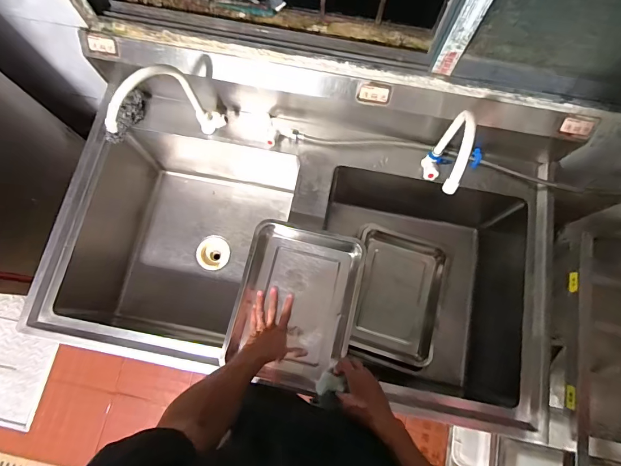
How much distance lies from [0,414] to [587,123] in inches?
85.99

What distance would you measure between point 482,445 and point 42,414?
1682 millimetres

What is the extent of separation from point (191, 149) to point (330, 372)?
2.701 feet

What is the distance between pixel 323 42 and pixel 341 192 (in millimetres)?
521

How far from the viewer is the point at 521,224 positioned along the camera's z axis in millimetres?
908

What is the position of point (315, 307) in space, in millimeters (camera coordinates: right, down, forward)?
(11, 174, 834)

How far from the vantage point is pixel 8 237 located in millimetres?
1255

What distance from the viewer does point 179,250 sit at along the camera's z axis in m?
1.149

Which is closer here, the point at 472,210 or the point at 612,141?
the point at 612,141

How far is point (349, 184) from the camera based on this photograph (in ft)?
4.045

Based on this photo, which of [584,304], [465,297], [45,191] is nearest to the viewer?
[584,304]

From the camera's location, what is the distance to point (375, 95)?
0.809 meters

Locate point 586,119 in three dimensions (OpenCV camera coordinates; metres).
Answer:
(0.608, -0.249, 0.785)

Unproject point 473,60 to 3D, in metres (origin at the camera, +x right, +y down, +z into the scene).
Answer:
(0.331, -0.350, 0.726)

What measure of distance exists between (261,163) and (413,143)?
1.646ft

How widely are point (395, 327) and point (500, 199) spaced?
18.70 inches

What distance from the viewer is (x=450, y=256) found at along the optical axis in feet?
3.449

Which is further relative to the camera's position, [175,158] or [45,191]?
[45,191]

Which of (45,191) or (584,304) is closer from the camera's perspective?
(584,304)

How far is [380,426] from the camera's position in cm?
61.9

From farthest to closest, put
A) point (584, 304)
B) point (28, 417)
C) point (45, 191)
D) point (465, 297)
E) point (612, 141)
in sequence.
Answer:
point (28, 417), point (45, 191), point (465, 297), point (612, 141), point (584, 304)

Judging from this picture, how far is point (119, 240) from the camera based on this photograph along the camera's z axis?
1.102 metres

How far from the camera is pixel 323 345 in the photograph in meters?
0.811
